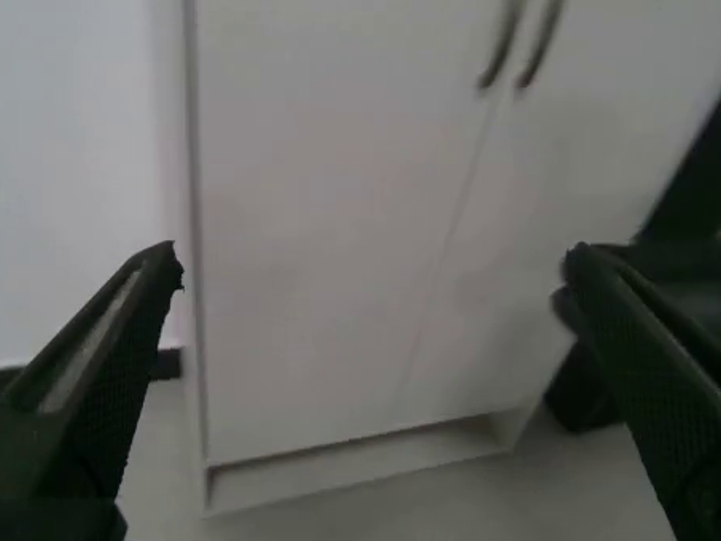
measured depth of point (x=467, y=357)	22.8 inches.
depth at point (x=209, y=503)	24.9 inches.
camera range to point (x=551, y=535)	28.4 inches.
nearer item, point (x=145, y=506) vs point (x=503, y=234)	Point (x=503, y=234).
